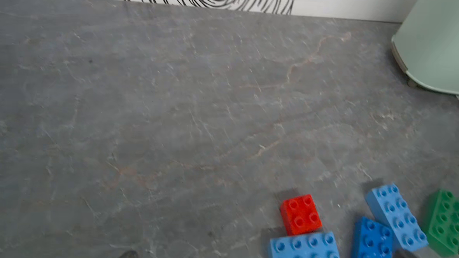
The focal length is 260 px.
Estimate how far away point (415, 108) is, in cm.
40.1
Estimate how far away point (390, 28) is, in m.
0.522
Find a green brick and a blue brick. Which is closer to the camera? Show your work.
Green brick: pixel (447, 209), depth ≈ 28.8 cm
Blue brick: pixel (304, 256), depth ≈ 23.5 cm
Compare the depths: 23.5 < 28.8
Closer to the camera: blue brick
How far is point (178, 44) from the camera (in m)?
0.392
